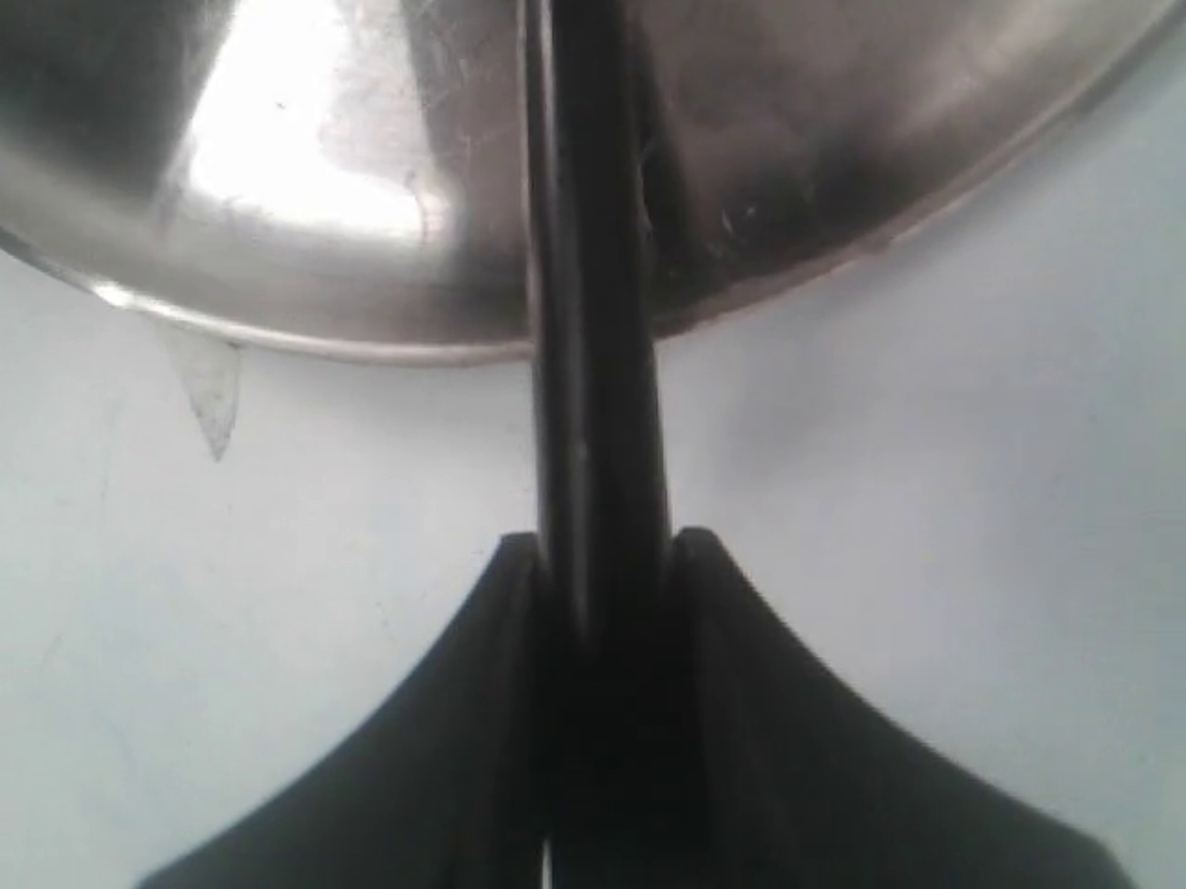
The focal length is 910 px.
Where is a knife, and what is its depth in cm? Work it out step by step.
Location: (590, 334)
Edge pixels: (535, 326), (648, 321)
Size in the image = sqrt((648 - 535)^2 + (326 - 321)^2) = 113 px
Physical size: about 1.3 cm
Distance from the camera = focal length * physical size / size in the image = 910 * 1.3 / 113 = 10.5 cm
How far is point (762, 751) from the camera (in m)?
0.08
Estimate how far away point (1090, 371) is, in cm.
14.4
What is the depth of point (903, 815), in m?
0.07
